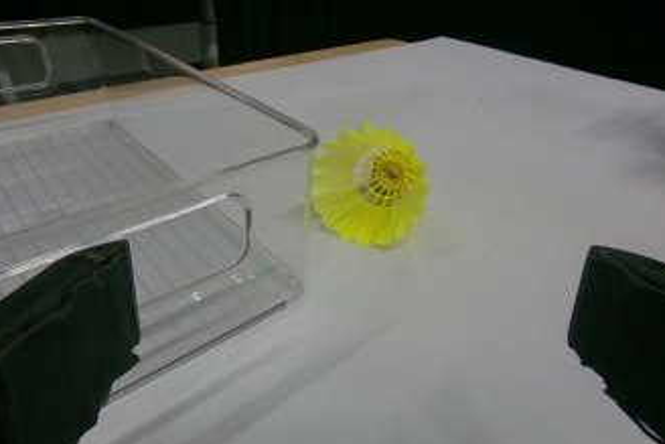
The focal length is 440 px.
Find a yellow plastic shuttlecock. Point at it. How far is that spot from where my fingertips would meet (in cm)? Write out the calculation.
Where the fingertips would meet: at (349, 272), depth: about 11.4 cm
Yellow plastic shuttlecock: at (370, 187), depth: about 24.9 cm
Forward = object depth - fingertip depth = 24.9 - 11.4 = 13.5 cm
Right of the fingertips: about 2.3 cm
Down from the fingertips: about -3.9 cm
Straight-line distance = sqrt(forward^2 + right^2 + down^2) = sqrt(13.5^2 + 2.3^2 + (-3.9)^2) = 14.2 cm
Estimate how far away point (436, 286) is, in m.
0.222
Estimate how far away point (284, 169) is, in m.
0.157
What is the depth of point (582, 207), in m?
0.292
